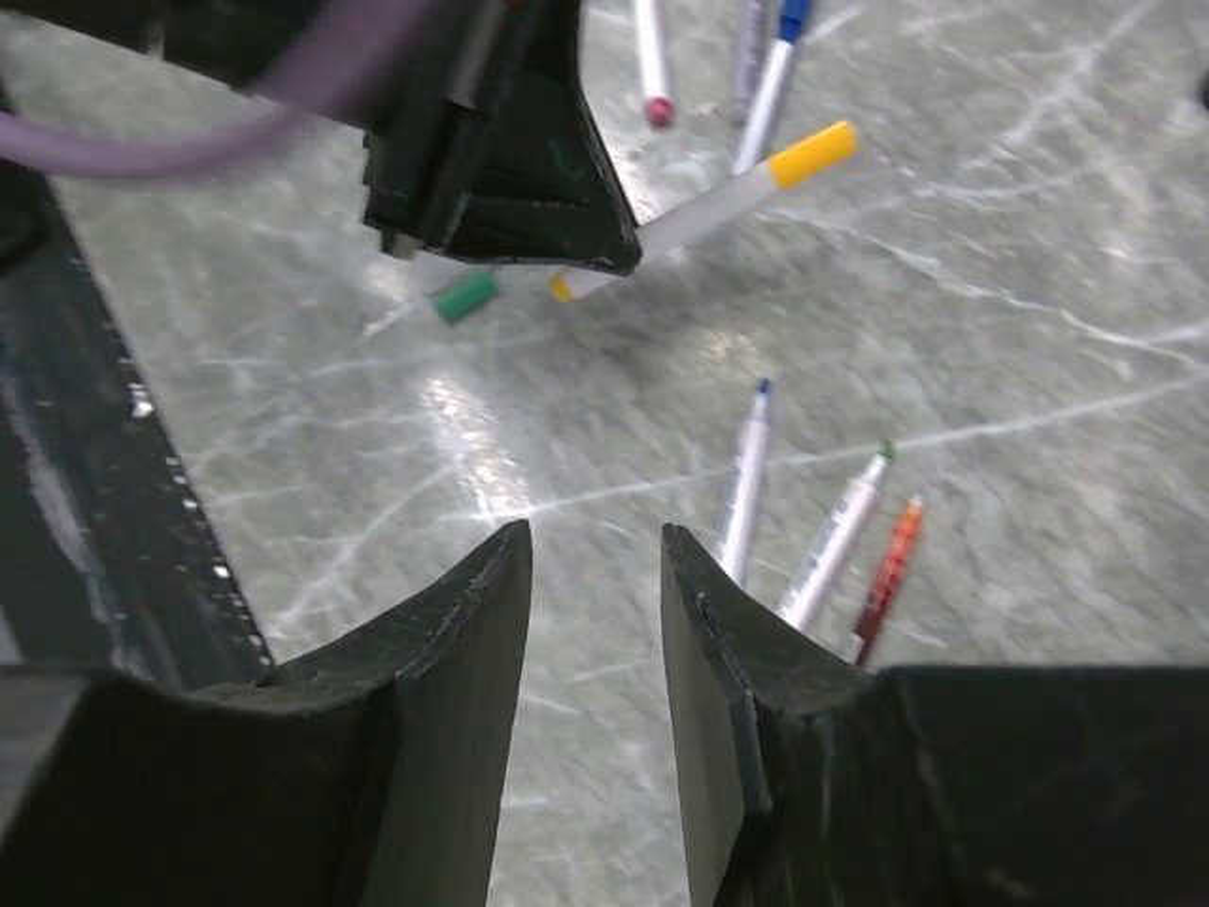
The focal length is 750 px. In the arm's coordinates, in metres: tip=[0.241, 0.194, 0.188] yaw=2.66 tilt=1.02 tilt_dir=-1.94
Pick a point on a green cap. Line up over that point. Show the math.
Green cap: pixel (473, 291)
Where the gripper would land: (681, 547)
Error right in the picture ≈ -0.095 m
Error up in the picture ≈ 0.117 m
Picture right, in the arm's axes = (cos(yaw), sin(yaw)) = (cos(2.66), sin(2.66)) = (-0.886, 0.463)
Picture up, in the arm's axes = (-sin(yaw), cos(yaw)) = (-0.463, -0.886)
Move = error right × picture right + error up × picture up = -0.095 × (-0.886, 0.463) + 0.117 × (-0.463, -0.886) = (0.030, -0.148) m
New position = tip + move = (0.241, 0.194) + (0.030, -0.148) = (0.271, 0.046) m
Distance to move = √(0.030² + (-0.148)²) = 0.151 m
Lined up before moving (within 0.02 m)? 0.151 ≥ 0.02, so no
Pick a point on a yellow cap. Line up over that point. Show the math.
Yellow cap: pixel (828, 146)
Where the gripper would land: (681, 547)
Error right in the picture ≈ 0.059 m
Error up in the picture ≈ 0.137 m
Picture right, in the arm's axes = (cos(yaw), sin(yaw)) = (cos(2.66), sin(2.66)) = (-0.886, 0.463)
Picture up, in the arm's axes = (-sin(yaw), cos(yaw)) = (-0.463, -0.886)
Move = error right × picture right + error up × picture up = 0.059 × (-0.886, 0.463) + 0.137 × (-0.463, -0.886) = (-0.116, -0.094) m
New position = tip + move = (0.241, 0.194) + (-0.116, -0.094) = (0.125, 0.100) m
Distance to move = √((-0.116)² + (-0.094)²) = 0.149 m
Lined up before moving (within 0.02 m)? 0.149 ≥ 0.02, so no
